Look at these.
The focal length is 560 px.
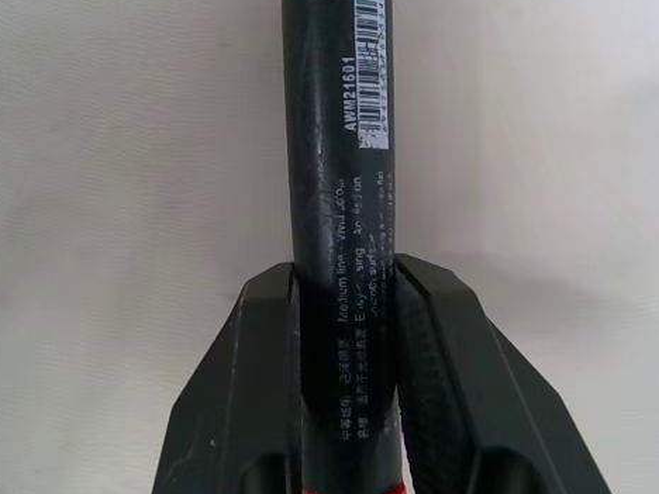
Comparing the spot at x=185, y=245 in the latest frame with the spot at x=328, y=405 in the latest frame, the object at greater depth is the spot at x=185, y=245 in the latest frame.
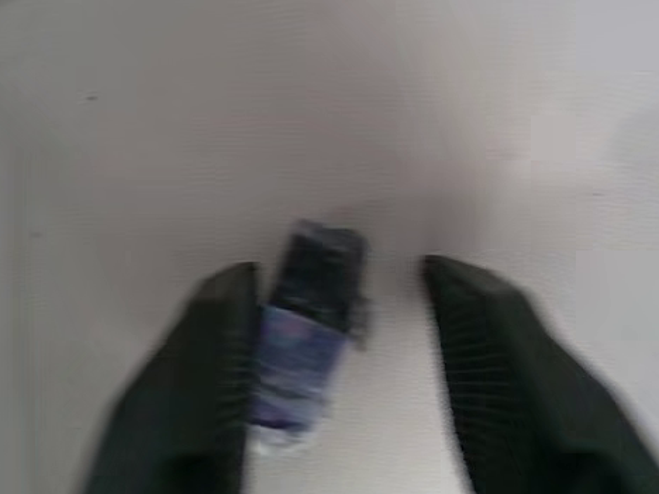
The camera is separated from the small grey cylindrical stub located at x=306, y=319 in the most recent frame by 4 inches.
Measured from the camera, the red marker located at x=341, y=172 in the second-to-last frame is 3 inches away.
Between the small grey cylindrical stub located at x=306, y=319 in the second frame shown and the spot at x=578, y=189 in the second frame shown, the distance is 2 inches.
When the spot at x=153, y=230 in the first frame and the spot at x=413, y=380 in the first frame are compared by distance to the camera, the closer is the spot at x=413, y=380 in the first frame.
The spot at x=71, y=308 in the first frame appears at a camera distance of 4 inches.
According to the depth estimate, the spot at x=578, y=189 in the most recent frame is 4 inches from the camera.
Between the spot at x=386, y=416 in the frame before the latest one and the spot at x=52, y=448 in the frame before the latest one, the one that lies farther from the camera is the spot at x=52, y=448 in the frame before the latest one.
